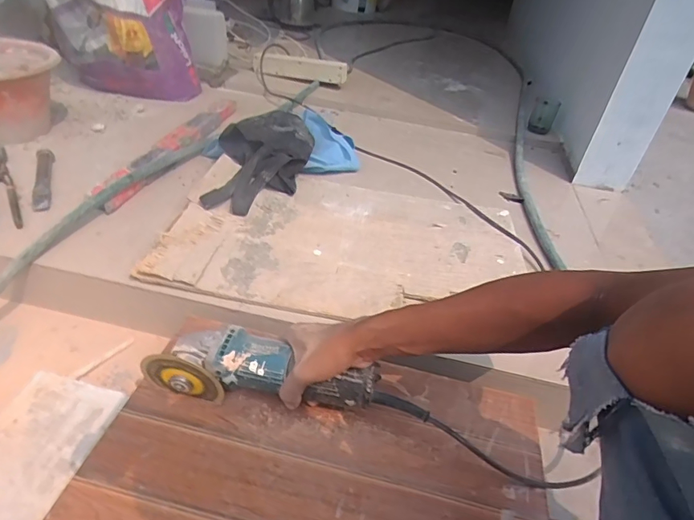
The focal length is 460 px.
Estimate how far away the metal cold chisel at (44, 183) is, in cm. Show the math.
Edge pixels: (45, 148), (39, 211)
True size ~ 12.0 cm
Size in the image = sqrt((45 - 39)**2 + (211 - 148)**2) = 63 px
Depth = focal length * true size / size in the image = 460 * 12.0 / 63 = 87.6 cm
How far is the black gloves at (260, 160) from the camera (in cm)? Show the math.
Edge pixels: (278, 109), (244, 216)
True size ~ 23.5 cm
Size in the image = sqrt((278 - 244)**2 + (216 - 109)**2) = 112 px
Depth = focal length * true size / size in the image = 460 * 23.5 / 112 = 96.5 cm
